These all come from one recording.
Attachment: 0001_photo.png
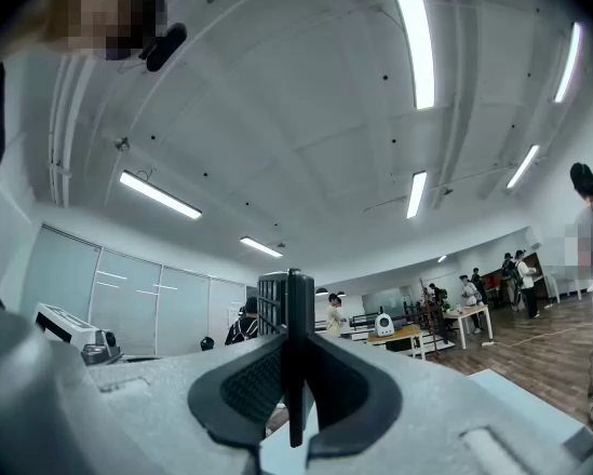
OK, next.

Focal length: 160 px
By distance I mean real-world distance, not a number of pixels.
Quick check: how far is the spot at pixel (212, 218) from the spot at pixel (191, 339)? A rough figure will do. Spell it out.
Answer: Two hundred fifty-two centimetres
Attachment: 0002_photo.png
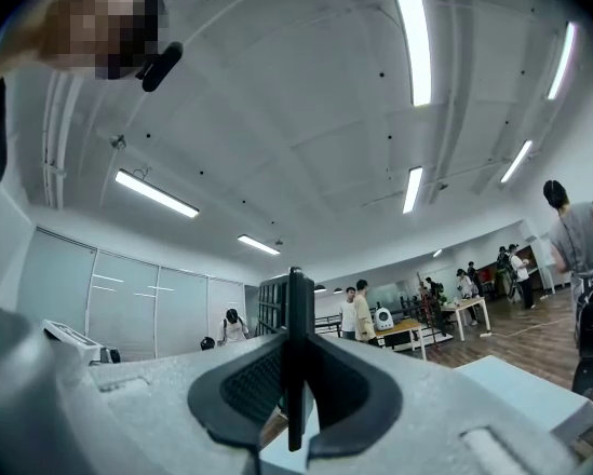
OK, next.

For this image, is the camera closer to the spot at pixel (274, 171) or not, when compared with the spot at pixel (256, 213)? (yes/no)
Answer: Yes
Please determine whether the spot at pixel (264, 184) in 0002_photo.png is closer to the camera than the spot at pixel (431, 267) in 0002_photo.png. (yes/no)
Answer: Yes
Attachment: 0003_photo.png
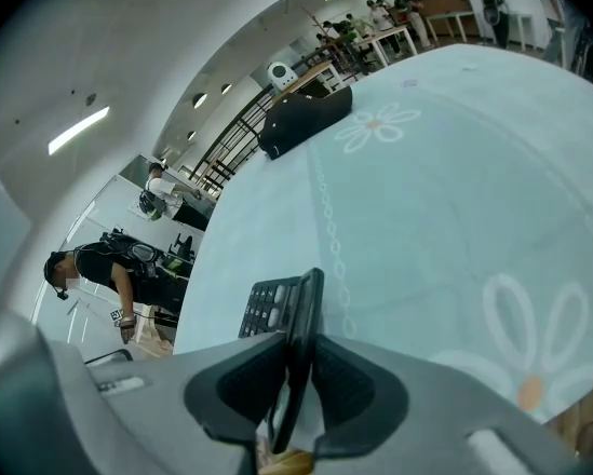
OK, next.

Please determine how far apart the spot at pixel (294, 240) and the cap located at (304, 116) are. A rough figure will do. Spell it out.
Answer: Thirty centimetres
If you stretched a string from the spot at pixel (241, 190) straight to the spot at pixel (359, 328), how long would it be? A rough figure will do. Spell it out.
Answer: Fifty centimetres
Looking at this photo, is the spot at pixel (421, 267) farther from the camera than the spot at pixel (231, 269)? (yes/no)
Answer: No
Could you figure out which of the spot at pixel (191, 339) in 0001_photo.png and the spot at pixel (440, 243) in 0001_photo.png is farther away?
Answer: The spot at pixel (440, 243) in 0001_photo.png
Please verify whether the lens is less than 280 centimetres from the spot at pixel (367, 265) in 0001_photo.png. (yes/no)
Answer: No
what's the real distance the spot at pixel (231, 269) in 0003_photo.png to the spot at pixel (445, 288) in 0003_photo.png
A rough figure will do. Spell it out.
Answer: Thirty-one centimetres
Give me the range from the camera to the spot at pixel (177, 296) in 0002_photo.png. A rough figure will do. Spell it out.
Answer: Two hundred forty-two centimetres
